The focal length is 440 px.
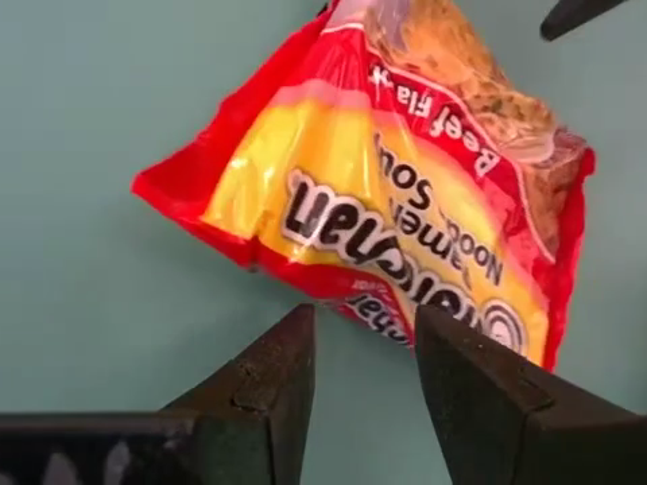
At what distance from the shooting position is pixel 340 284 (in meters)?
0.106

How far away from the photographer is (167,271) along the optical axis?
12.1cm

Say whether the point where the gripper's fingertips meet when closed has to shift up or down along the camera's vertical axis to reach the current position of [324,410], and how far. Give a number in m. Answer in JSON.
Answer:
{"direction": "down", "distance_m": 0.031}

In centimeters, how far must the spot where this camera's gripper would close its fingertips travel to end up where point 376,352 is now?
3.9

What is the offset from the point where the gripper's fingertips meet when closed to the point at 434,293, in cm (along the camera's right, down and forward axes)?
(1.7, -0.7, 0.1)

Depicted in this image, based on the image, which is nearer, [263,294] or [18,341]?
[18,341]

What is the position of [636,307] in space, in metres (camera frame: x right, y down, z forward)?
(0.151, 0.031, 0.207)

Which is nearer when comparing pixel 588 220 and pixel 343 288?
pixel 343 288

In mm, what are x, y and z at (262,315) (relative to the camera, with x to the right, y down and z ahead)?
(-18, 22, 131)

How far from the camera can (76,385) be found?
107 mm

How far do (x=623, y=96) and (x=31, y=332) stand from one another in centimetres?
29.1

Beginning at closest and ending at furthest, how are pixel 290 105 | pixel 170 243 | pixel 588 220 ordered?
pixel 290 105
pixel 170 243
pixel 588 220

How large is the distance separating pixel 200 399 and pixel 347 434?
3.39 inches

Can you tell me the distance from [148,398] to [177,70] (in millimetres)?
93

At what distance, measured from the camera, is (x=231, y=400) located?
61 millimetres

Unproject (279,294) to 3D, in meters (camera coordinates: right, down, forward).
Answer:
(-0.013, 0.016, 0.134)

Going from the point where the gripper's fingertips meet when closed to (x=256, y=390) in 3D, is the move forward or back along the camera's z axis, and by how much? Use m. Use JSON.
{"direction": "back", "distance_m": 0.045}

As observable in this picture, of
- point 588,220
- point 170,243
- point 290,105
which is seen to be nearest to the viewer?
point 290,105

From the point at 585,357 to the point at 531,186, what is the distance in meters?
0.100

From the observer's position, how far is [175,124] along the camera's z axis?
12.8 centimetres

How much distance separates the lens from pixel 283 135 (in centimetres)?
9.8

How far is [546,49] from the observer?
21.4 cm

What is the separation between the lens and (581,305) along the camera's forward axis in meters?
0.191

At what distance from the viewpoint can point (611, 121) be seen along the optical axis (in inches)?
9.03

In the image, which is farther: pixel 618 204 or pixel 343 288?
pixel 618 204

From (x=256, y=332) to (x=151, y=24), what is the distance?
0.096m
